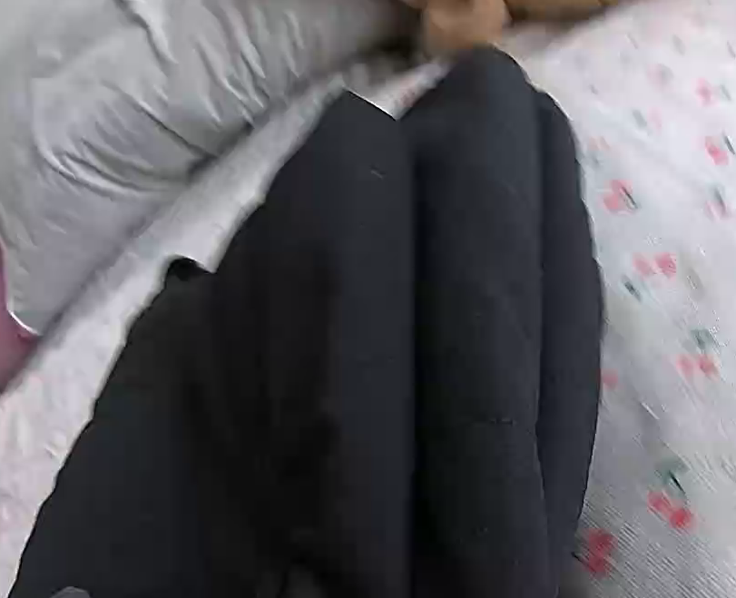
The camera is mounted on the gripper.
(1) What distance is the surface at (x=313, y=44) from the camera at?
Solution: Estimated at 69.0 cm.
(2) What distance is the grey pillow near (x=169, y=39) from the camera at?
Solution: 68.6 cm, roughly.
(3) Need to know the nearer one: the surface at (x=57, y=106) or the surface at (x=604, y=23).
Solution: It's the surface at (x=604, y=23).
